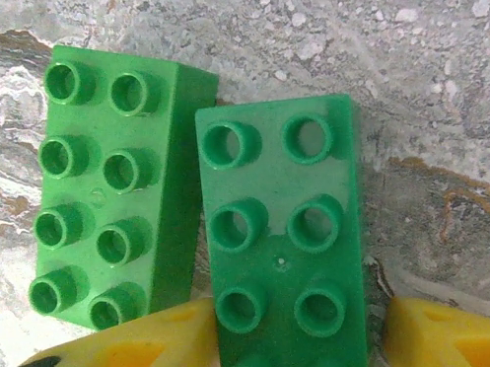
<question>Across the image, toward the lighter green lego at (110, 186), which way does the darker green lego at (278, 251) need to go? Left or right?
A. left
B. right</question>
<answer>A</answer>
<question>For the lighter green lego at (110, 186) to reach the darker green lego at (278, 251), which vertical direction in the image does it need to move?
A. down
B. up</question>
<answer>A</answer>
